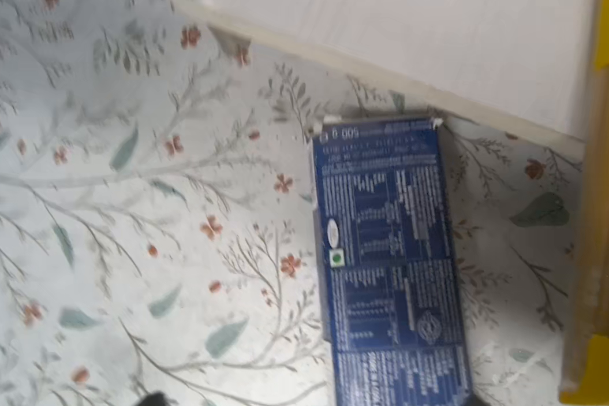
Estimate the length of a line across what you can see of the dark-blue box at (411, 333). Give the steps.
Real size ≈ 6.8 cm
Opposite edges: (330, 342), (463, 328)
Apparent size = sqrt((463 - 330)^2 + (342 - 328)^2) = 134 px
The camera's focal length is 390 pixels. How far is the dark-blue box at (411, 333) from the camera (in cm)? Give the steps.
Depth = focal length * real size / apparent size = 390 * 6.8 / 134 = 19.8 cm
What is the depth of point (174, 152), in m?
0.27
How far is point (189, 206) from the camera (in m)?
0.26
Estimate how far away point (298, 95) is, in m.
0.27
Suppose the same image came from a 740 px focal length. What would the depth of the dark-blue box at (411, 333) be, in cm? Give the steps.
Depth = focal length * real size / apparent size = 740 * 6.8 / 134 = 37.6 cm
